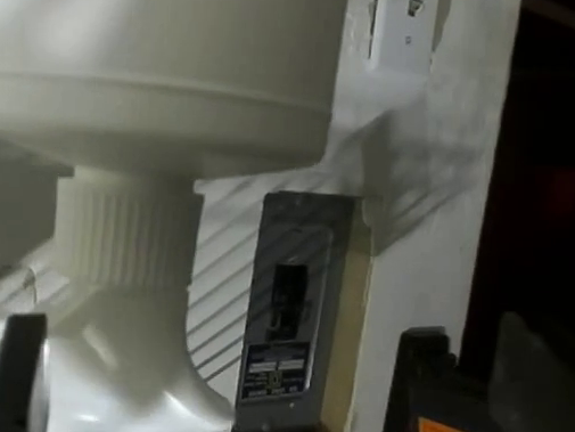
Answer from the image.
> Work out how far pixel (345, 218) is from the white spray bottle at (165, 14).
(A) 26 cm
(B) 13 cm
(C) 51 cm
C
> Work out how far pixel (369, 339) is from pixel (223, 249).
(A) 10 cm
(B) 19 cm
B
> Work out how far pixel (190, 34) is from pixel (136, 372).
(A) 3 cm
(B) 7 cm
B
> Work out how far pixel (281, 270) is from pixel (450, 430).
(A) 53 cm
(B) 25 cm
B
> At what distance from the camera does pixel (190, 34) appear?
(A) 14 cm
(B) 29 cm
A
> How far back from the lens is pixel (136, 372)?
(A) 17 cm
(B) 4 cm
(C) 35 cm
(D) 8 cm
A
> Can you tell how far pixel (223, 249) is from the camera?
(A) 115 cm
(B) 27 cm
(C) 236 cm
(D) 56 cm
D
